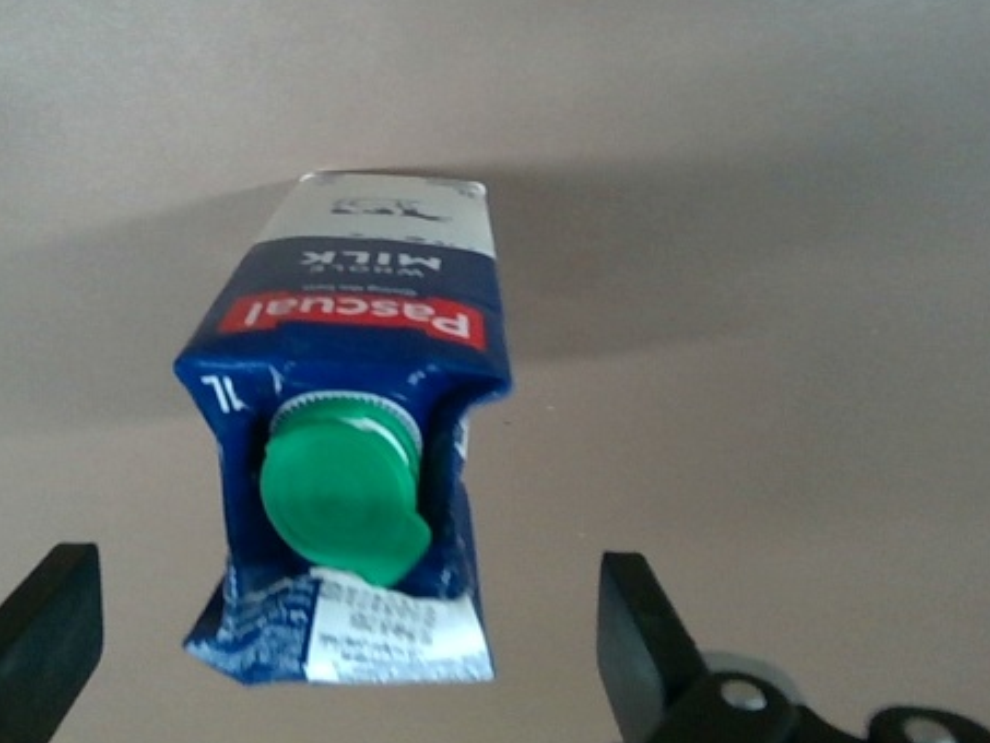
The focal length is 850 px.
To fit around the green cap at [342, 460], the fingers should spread 1.1 inches.
